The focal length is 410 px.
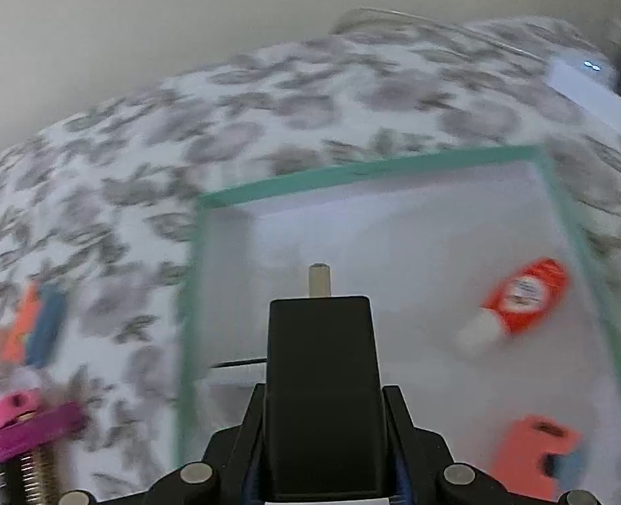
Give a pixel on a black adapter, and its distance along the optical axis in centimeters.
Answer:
[320, 406], 8.8 centimeters

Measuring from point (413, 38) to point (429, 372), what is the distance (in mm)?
347

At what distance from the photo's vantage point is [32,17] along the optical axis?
0.37 m

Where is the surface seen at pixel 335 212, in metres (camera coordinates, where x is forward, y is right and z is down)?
(0.275, 0.017, -0.026)

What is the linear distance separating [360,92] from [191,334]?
0.25 metres

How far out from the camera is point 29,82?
442 millimetres

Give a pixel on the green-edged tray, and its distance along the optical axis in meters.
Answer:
[369, 167], 0.262 meters

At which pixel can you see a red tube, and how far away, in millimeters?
[516, 300], 196 millimeters

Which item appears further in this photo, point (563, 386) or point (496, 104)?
point (496, 104)

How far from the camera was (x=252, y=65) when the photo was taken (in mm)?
414

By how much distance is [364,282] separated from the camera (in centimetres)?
24.4

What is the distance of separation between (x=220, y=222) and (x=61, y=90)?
39.0 cm

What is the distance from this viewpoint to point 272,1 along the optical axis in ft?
1.35

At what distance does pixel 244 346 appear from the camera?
9.40 inches

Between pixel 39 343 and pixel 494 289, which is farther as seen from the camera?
pixel 39 343

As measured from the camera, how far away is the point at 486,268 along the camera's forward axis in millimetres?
231

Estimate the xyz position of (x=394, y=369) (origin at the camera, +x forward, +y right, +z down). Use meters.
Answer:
(0.212, 0.045, 0.062)

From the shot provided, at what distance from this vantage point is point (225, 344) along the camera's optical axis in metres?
0.24

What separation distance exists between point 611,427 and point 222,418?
0.685 feet

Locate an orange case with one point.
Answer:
[536, 455]

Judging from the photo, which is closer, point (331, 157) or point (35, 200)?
point (331, 157)
